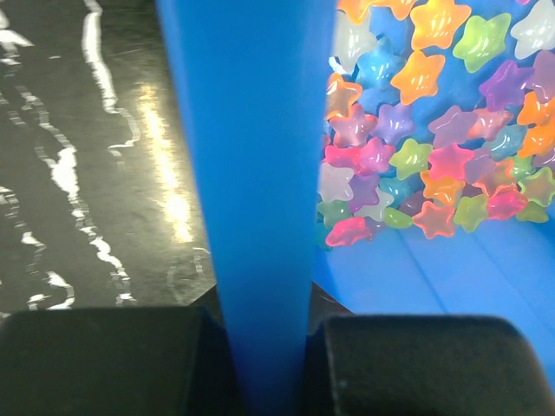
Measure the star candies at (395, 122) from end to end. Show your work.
True span ≈ 1.8 cm
Opposite edges: (389, 144), (402, 104)
Apparent span = √((402 − 389)² + (144 − 104)²) = 42 px
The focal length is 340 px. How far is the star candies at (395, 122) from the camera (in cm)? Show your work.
Distance from the camera = focal length × true span ÷ apparent span = 340 × 1.8 ÷ 42 = 14.6 cm
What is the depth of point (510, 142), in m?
0.161
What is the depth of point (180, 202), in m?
0.221
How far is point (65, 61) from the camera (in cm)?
17.2
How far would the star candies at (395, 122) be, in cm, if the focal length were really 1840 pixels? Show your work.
Distance from the camera = focal length × true span ÷ apparent span = 1840 × 1.8 ÷ 42 = 78.9 cm
